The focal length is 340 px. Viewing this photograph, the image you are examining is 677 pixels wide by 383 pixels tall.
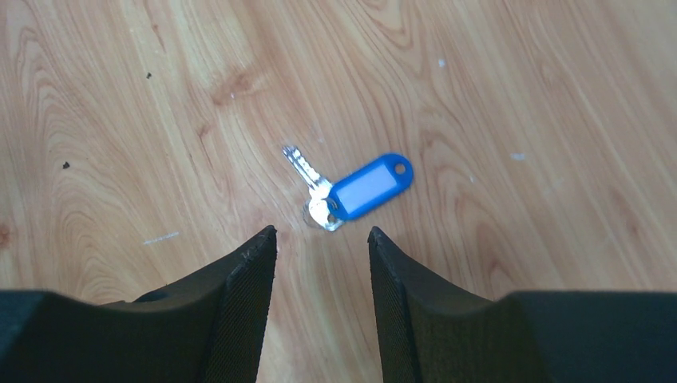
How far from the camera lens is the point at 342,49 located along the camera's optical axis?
19.5cm

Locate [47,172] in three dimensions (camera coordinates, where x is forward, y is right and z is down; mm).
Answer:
(209, -177, -10)

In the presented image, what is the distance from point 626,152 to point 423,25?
0.404 ft

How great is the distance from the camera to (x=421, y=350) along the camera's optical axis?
60 mm

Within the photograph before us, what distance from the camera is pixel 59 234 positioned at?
0.203 meters

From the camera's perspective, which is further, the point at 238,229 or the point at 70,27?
the point at 70,27

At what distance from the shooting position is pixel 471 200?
0.581 feet

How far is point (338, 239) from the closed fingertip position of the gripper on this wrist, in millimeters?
35

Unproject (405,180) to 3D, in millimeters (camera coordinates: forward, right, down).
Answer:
(180, 36, -5)

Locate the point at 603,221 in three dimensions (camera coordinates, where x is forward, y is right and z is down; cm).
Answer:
(16.9, 13.3, 1.6)

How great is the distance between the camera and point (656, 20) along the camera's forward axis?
0.579 ft

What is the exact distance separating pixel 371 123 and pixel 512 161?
7.6cm

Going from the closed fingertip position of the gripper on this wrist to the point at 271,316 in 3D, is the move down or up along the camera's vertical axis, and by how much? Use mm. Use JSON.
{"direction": "down", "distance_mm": 48}

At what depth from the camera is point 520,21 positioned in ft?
0.606

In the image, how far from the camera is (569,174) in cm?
17.3

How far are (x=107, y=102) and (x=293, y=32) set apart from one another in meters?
0.122

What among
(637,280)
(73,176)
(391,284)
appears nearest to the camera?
(391,284)

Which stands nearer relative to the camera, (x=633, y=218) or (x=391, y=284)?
(x=391, y=284)

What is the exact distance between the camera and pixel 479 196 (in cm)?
17.7

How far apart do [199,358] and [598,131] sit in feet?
0.667

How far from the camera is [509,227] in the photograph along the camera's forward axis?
0.569 feet

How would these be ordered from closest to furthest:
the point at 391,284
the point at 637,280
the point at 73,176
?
the point at 391,284
the point at 637,280
the point at 73,176

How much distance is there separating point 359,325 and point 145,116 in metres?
0.173

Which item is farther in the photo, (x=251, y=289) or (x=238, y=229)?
(x=238, y=229)

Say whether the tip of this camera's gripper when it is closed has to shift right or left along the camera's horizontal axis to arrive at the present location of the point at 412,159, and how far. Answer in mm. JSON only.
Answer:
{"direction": "right", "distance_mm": 47}

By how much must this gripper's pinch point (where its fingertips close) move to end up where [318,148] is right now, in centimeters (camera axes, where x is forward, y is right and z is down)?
(4.1, -0.4, -4.2)

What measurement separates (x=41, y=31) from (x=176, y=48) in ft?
0.315
